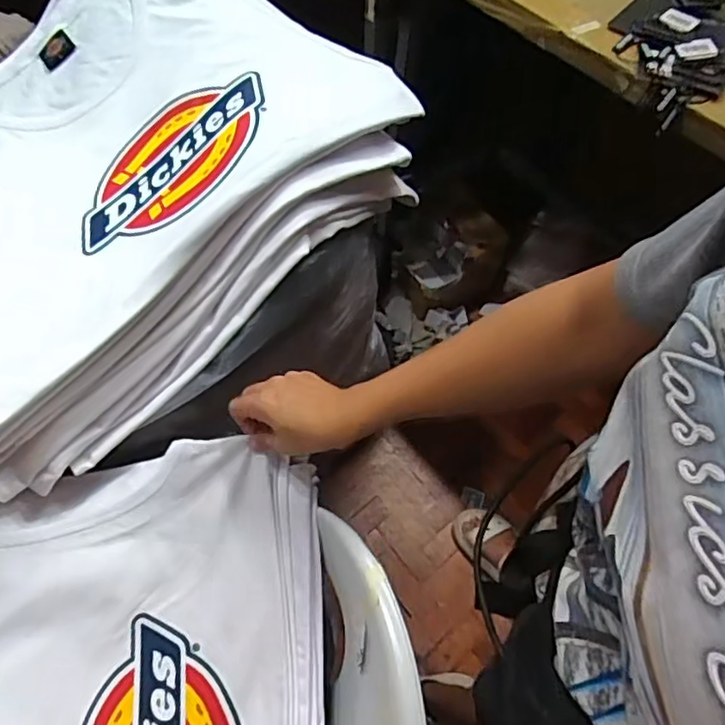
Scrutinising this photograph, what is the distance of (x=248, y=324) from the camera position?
0.553m

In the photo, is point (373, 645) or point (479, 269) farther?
point (479, 269)

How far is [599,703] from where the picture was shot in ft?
1.143

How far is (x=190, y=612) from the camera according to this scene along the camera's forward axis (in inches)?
20.97

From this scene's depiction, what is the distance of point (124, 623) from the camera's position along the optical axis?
0.522m

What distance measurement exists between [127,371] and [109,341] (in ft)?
0.152

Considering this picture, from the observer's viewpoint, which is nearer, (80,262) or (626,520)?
(626,520)

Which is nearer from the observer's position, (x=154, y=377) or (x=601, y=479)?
(x=601, y=479)

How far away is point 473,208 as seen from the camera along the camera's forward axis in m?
1.324

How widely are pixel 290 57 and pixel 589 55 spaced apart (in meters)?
0.322

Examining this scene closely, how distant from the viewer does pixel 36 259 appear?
524 mm

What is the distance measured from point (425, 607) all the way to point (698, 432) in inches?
40.85

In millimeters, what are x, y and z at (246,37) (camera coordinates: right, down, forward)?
(-124, -348, 602)

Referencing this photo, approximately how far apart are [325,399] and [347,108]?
29.7 cm

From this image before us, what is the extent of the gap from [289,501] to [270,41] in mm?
469

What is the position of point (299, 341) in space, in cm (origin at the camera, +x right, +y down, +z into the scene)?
(-7.2, -2.6, 67.7)

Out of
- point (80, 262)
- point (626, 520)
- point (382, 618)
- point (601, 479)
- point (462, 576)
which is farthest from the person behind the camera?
point (462, 576)

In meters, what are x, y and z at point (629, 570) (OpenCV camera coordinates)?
(0.112, 0.086, 0.273)

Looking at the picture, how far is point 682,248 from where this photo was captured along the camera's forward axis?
0.311m

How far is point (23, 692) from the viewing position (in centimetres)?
50.2

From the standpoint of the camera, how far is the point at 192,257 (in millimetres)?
515

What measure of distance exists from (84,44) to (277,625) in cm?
61.2

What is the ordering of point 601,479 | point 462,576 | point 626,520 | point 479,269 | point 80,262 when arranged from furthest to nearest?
point 479,269 > point 462,576 > point 80,262 > point 601,479 > point 626,520
